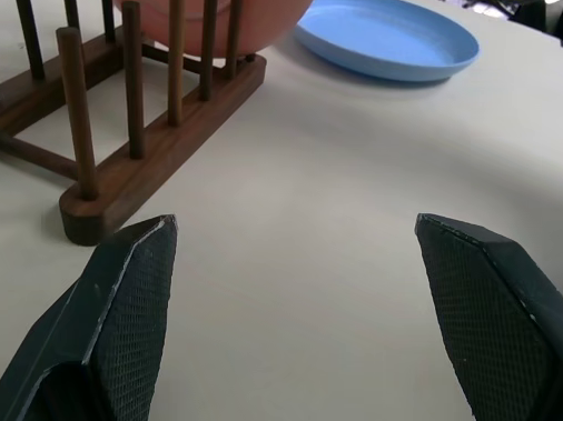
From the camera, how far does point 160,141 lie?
0.237m

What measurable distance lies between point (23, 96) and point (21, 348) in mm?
236

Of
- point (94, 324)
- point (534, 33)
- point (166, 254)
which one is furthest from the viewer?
point (534, 33)

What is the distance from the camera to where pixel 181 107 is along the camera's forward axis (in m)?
0.266

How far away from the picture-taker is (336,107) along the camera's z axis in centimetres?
33.9

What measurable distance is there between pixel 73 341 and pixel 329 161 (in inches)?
9.28

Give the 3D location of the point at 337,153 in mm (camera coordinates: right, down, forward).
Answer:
(37, -38, 290)

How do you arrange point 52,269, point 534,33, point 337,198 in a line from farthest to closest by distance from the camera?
point 534,33, point 337,198, point 52,269

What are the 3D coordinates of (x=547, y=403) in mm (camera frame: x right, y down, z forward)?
(37, 27, 64)

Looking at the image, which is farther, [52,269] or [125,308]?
[52,269]

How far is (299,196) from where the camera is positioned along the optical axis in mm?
252

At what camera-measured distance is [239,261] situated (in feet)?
0.677

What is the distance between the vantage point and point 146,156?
22.5cm

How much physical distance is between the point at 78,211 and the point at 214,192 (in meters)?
0.074

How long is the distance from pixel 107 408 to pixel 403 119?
0.321 m

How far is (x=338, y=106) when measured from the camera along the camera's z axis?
341 mm

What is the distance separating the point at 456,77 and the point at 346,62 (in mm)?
123

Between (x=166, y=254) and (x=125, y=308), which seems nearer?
(x=125, y=308)

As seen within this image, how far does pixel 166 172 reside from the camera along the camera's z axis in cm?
23.7

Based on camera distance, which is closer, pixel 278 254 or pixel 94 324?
pixel 94 324

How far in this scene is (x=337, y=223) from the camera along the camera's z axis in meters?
0.239

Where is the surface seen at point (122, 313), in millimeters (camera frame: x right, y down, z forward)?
(-25, 16, 68)
